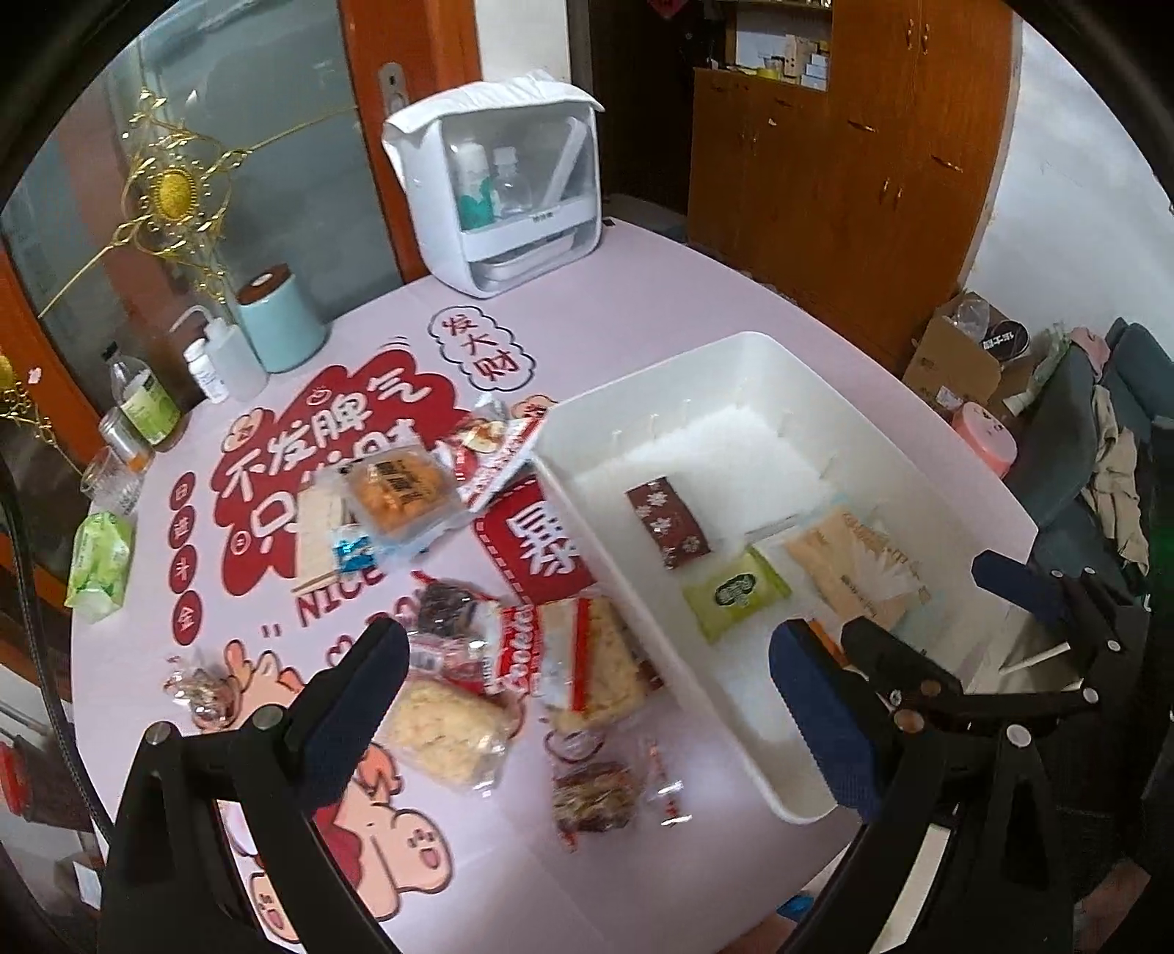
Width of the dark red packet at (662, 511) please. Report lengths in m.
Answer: 0.038 metres
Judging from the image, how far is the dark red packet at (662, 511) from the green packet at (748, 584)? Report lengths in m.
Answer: 0.093 metres
